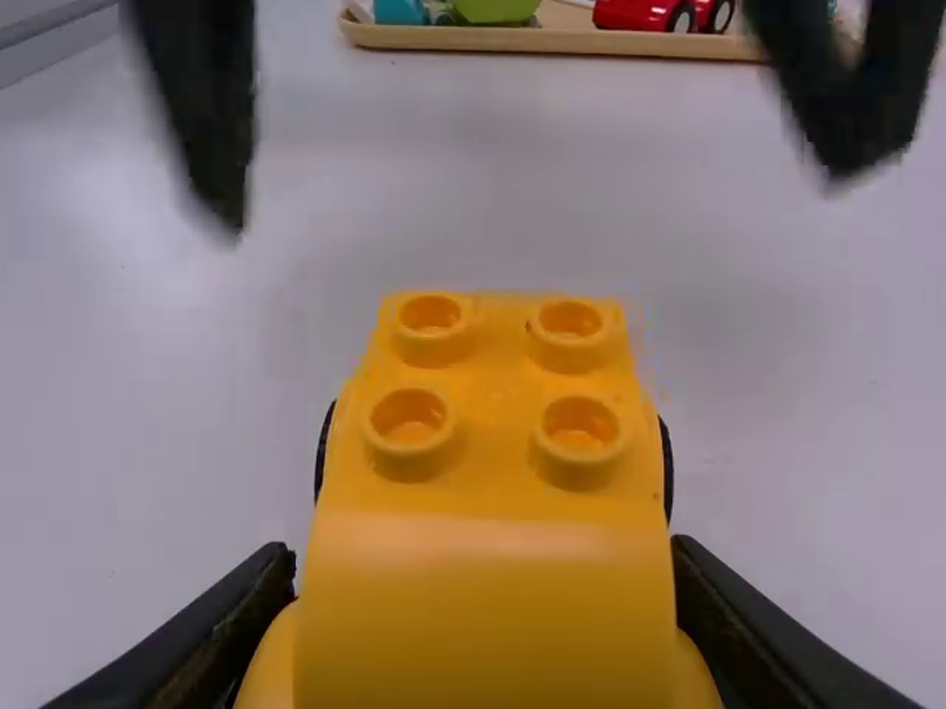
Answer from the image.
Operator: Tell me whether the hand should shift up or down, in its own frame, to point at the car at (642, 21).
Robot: up
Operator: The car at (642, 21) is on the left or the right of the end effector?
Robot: right
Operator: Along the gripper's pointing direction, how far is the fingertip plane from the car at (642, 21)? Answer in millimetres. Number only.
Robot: 339
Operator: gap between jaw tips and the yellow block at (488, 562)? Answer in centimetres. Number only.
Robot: 4.5
